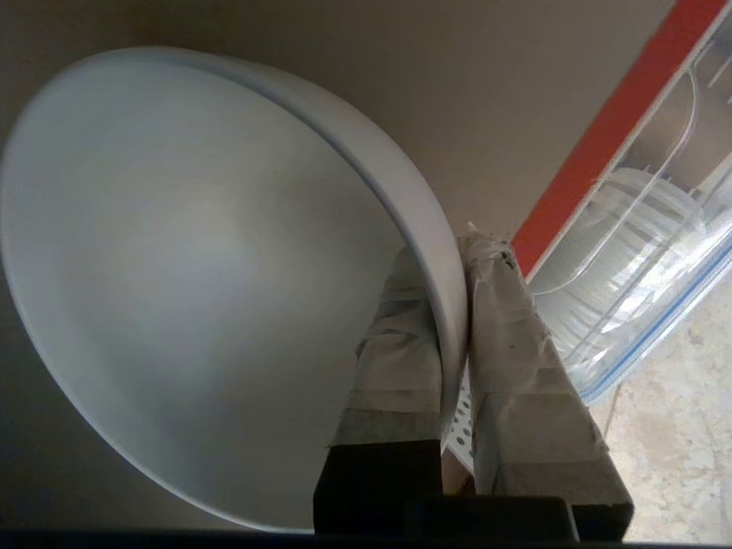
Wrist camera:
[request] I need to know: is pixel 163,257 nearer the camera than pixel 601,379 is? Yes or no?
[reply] Yes
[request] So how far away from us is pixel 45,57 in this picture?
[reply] 9.4 inches
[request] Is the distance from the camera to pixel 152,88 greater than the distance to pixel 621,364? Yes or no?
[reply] No
